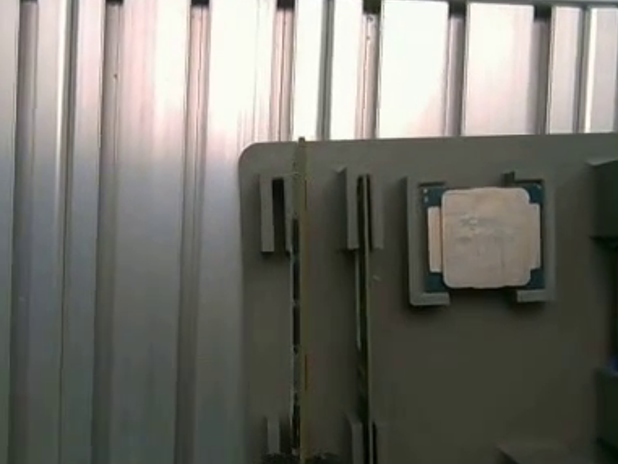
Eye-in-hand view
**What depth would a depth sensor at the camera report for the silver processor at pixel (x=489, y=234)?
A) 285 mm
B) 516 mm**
A

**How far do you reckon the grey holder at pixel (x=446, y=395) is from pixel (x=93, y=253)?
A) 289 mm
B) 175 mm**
B

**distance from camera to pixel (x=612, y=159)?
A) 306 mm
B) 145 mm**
A

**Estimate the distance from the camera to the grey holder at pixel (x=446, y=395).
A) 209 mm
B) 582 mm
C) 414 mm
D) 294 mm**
D

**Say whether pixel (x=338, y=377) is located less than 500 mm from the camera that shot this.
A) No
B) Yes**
B

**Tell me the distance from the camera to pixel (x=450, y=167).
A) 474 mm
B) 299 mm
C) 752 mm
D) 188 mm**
B

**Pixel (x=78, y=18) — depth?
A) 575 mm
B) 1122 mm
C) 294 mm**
C

